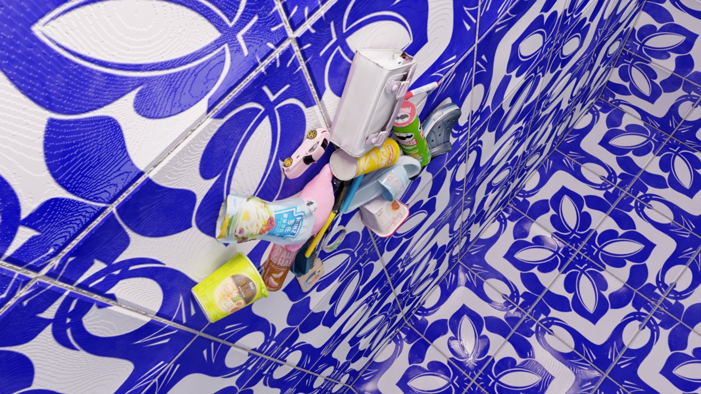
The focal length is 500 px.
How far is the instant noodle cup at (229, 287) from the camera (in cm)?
101.1
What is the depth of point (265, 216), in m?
0.931
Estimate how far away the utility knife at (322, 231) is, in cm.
114.6
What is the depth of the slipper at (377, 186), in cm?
127.2
